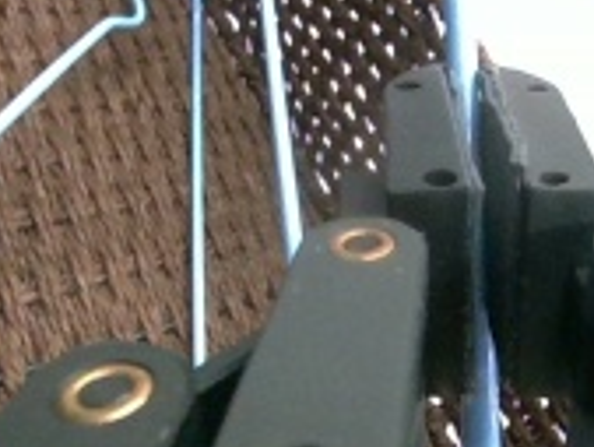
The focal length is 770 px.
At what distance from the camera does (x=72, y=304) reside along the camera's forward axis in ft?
0.895

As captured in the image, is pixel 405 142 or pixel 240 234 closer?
pixel 405 142

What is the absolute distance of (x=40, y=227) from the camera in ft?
0.932

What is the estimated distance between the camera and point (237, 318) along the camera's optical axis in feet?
0.970

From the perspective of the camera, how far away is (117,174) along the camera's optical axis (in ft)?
1.022

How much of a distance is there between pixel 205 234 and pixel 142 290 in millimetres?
39

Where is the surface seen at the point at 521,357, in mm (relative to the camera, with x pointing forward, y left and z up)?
(90, -27, -16)

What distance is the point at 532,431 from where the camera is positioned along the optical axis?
10.46 inches

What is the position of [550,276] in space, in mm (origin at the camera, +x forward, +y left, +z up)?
(86, -29, -6)

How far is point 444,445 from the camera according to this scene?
0.301m

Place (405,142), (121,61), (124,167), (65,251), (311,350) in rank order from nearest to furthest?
(311,350) → (405,142) → (65,251) → (124,167) → (121,61)

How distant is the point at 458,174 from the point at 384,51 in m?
0.221

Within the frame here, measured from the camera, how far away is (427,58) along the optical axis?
0.931 ft

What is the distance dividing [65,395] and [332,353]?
0.022m

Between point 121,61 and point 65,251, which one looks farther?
point 121,61

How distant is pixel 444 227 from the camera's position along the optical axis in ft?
0.289

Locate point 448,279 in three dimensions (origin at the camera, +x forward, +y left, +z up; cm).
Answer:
(9.0, -1.8, -0.7)

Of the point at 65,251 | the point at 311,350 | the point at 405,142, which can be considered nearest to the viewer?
the point at 311,350

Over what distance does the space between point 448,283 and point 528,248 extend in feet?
0.035

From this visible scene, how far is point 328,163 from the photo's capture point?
34.0cm

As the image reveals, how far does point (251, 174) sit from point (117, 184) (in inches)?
2.37

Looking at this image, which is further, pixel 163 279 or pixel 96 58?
pixel 96 58

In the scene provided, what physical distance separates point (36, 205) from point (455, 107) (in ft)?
0.702
